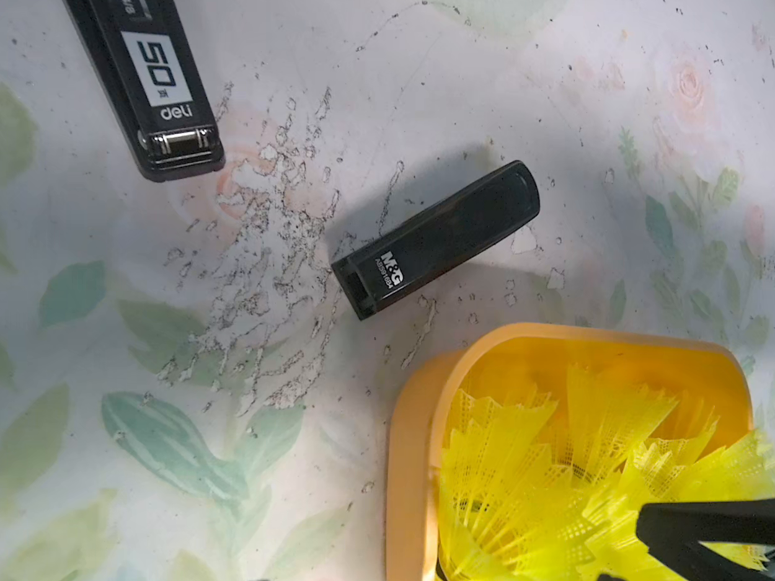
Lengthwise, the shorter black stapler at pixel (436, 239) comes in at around 4 inches.
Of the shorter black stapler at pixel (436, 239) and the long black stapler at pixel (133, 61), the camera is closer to the long black stapler.
